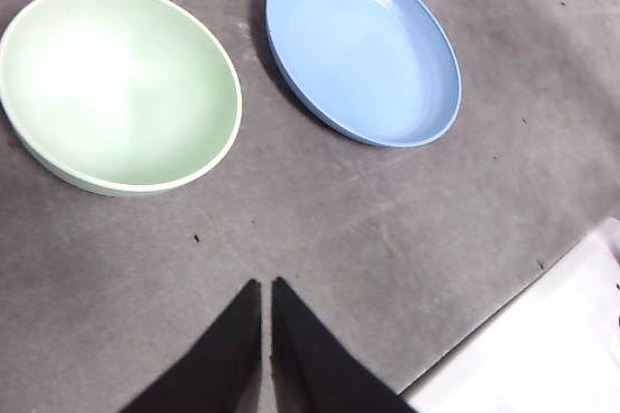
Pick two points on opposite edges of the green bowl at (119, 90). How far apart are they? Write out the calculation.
Physical span ≈ 13.7 cm
Edge pixels: (4, 107), (233, 67)
Apparent span = √((233 - 4)² + (107 - 67)²) = 232 px
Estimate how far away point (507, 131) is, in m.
0.528
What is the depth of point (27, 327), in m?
0.270
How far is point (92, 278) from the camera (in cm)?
29.5
